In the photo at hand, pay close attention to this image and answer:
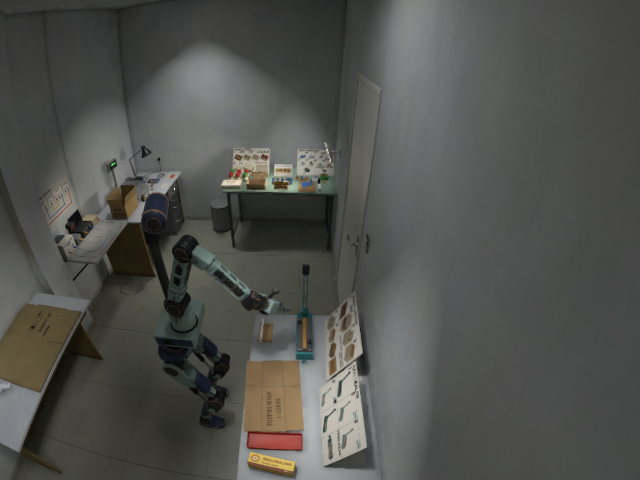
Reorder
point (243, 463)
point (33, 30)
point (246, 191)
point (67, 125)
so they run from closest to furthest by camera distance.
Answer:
point (243, 463), point (33, 30), point (67, 125), point (246, 191)

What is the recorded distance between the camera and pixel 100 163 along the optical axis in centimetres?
288.1

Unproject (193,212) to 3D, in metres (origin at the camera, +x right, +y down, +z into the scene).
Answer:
(-1.672, -0.363, 4.118)

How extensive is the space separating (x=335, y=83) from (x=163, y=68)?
193.2cm

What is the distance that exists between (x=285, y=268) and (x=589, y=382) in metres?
3.281

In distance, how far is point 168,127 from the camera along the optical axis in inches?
135.17

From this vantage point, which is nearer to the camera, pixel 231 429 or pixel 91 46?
pixel 231 429

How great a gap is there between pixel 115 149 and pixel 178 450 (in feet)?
10.302

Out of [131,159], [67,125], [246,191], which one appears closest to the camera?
[67,125]

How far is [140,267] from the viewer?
3.139 m

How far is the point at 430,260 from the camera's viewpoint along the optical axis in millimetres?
910

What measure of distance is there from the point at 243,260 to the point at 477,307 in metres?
3.161

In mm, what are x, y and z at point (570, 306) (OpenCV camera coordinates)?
(350, 93, 360)

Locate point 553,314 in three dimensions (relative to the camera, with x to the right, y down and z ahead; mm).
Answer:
(347, 111, 395)

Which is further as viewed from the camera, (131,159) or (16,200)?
(131,159)

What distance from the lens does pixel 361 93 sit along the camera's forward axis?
2.085m

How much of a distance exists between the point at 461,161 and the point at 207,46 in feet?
10.771

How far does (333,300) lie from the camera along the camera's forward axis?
3146mm

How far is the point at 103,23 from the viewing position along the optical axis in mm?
2372

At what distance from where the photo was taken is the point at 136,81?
10.064 feet

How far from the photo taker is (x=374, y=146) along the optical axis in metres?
1.655

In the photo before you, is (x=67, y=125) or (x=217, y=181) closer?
(x=67, y=125)

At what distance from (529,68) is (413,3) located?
30.46 inches
